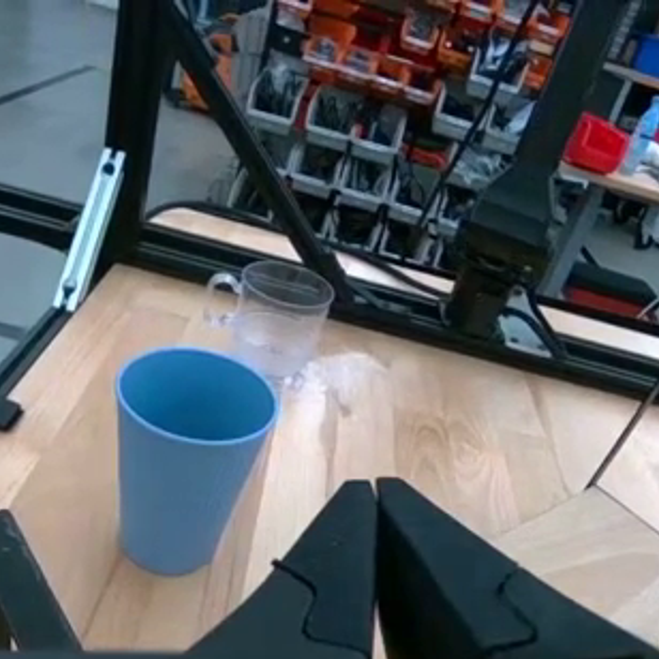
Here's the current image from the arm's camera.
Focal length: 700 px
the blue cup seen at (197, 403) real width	7 cm
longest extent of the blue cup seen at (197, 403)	12 cm
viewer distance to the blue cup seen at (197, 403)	39 cm
